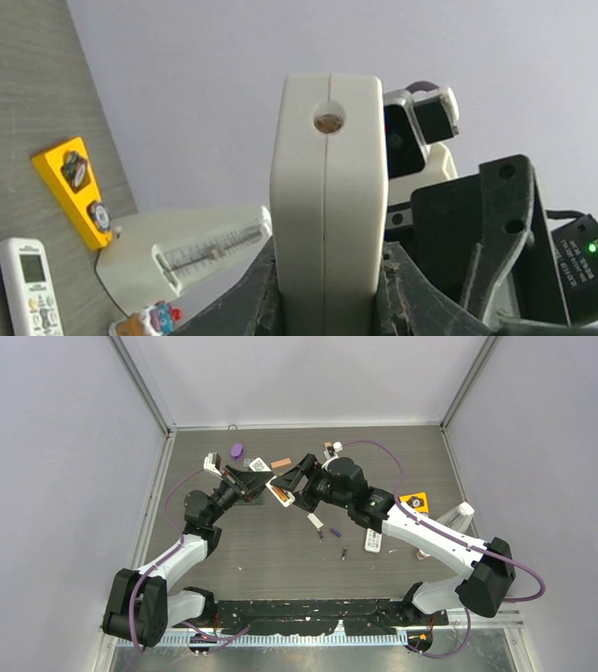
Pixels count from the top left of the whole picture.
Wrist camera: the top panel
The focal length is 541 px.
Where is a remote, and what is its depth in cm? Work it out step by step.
Pixel: (34, 291)
Edges: (6, 295), (51, 285)
Apparent size = √((51 − 6)² + (295 − 285)²) = 46 px
Physical size ≈ 3.9 cm
Distance from the camera = focal length × physical size / apparent size = 541 × 3.9 / 46 = 45.9 cm
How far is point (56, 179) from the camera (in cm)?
57.0
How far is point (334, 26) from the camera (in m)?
0.824
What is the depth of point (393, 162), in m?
0.294
